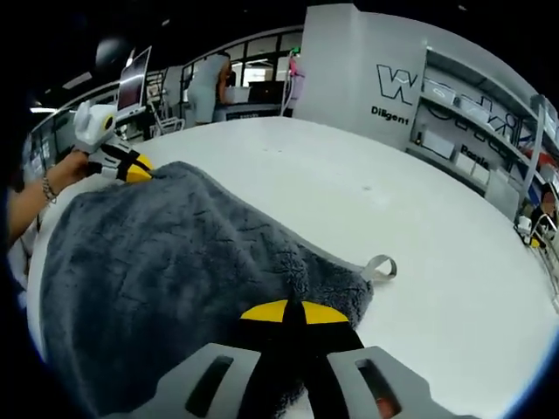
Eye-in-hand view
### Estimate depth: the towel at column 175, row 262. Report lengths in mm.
124 millimeters

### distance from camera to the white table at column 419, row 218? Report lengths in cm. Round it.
24 centimeters

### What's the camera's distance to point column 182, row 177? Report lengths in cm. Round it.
23 centimeters

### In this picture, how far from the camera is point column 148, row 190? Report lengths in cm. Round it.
20 centimeters

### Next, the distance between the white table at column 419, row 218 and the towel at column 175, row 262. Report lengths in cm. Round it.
33 centimeters

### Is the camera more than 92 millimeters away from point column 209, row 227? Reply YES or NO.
YES

